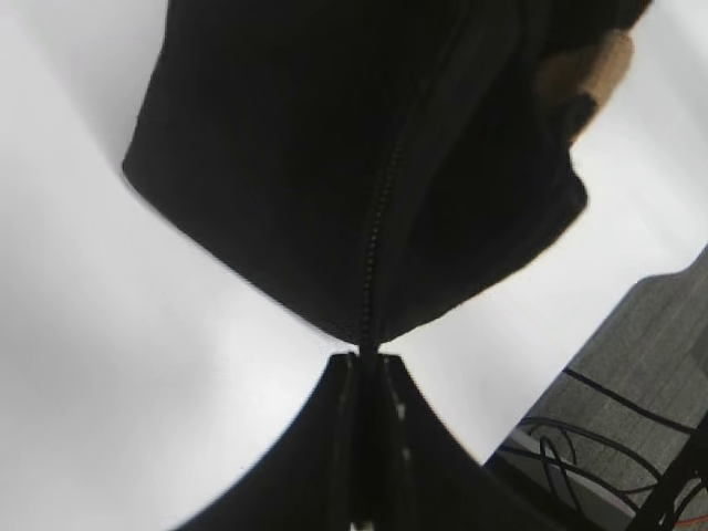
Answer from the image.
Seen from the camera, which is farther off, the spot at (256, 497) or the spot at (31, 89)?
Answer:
spot at (31, 89)
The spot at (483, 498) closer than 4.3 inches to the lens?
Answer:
yes
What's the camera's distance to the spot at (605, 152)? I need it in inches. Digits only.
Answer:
14.1
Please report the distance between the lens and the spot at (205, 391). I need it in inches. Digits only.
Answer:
10.3
